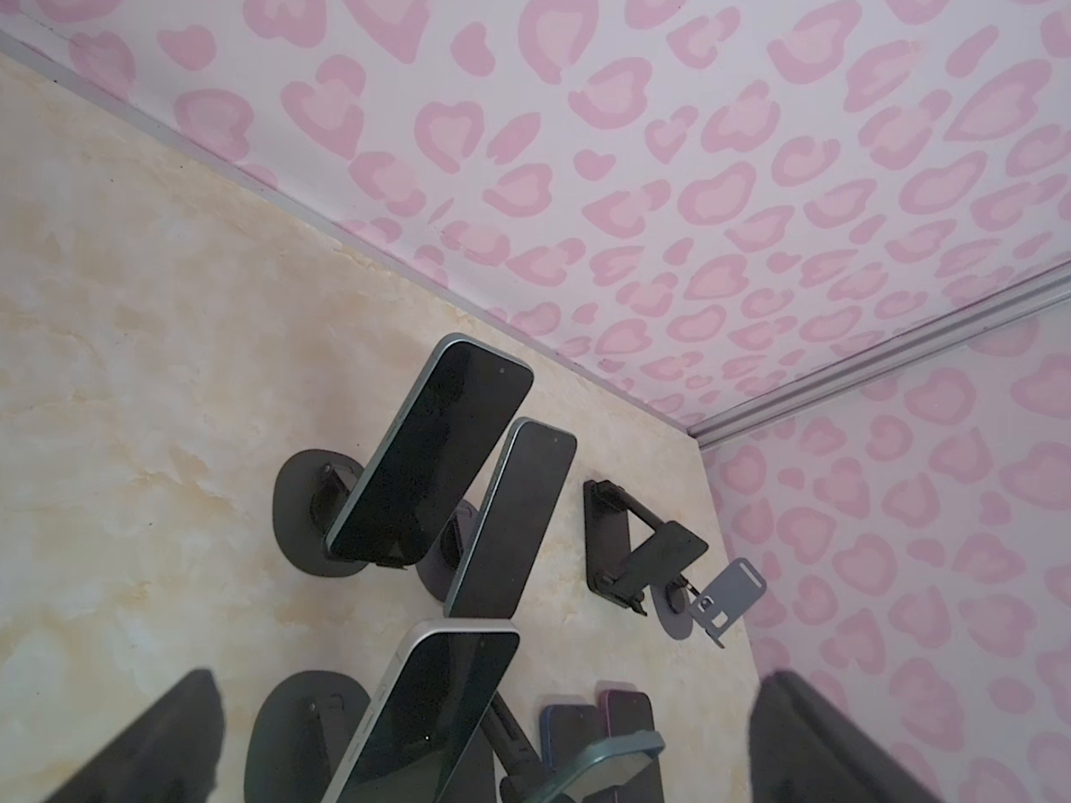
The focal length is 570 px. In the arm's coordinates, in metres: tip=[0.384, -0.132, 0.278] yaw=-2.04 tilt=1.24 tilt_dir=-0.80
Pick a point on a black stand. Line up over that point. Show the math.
Black stand: at (312, 712)
Spot straight below the gripper: (48, 792)
Error right in the picture ≈ 0.115 m
Error up in the picture ≈ 0.038 m
Picture right, in the arm's axes = (cos(yaw), sin(yaw)) = (cos(-2.04), sin(-2.04)) = (-0.452, -0.892)
Picture up, in the arm's axes = (-sin(yaw), cos(yaw)) = (0.892, -0.452)
Move = error right × picture right + error up × picture up = 0.115 × (-0.452, -0.892) + 0.038 × (0.892, -0.452) = (-0.018, -0.120) m
New position = tip + move = (0.384, -0.132) + (-0.018, -0.120) = (0.366, -0.252) m
Distance to move = √((-0.018)² + (-0.120)²) = 0.121 m
Already lined up (within 0.02 m)? 0.121 ≥ 0.02, so no
